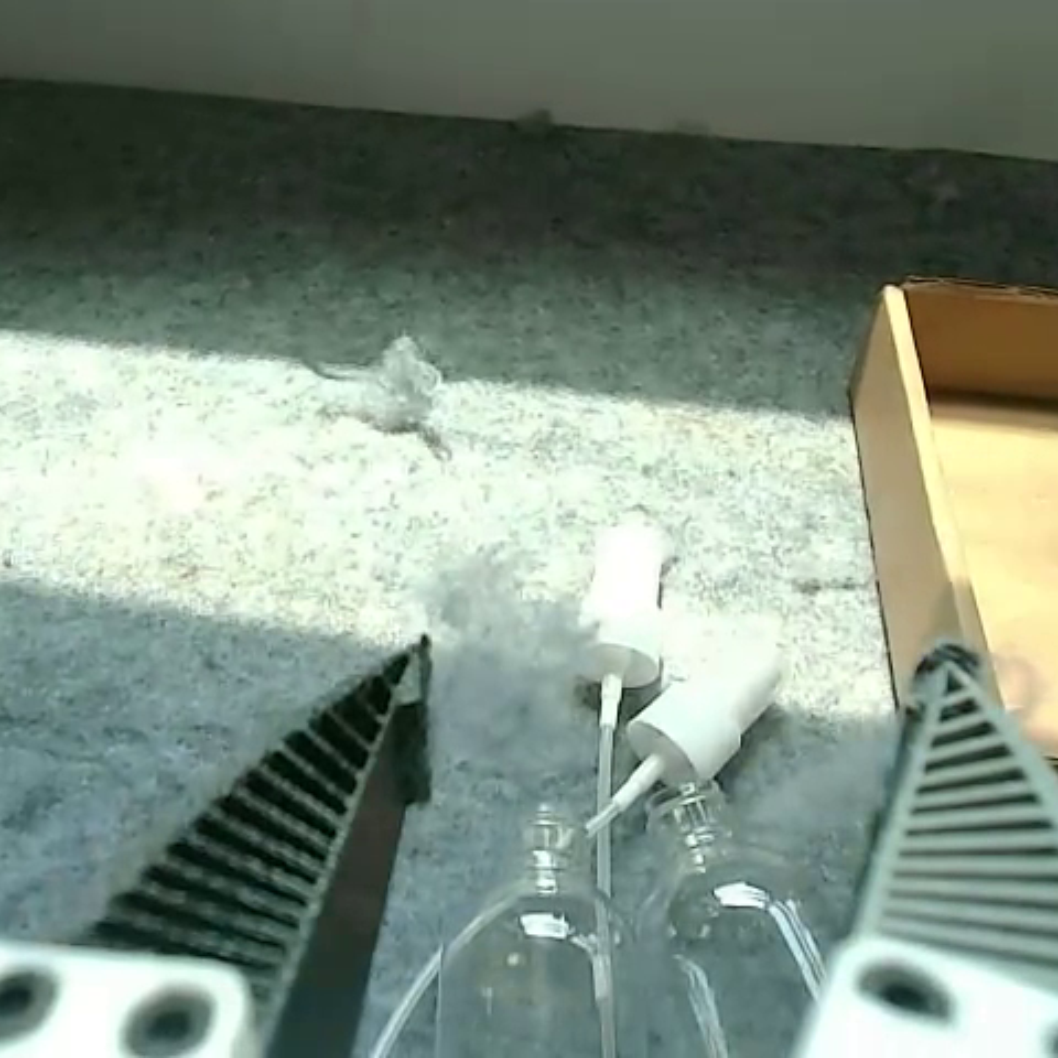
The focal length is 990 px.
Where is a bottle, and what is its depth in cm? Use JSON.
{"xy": [730, 948], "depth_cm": 22.5}
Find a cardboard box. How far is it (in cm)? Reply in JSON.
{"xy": [1010, 406], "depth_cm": 31.9}
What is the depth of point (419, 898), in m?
0.231
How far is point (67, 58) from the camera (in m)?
0.422
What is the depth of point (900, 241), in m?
0.372
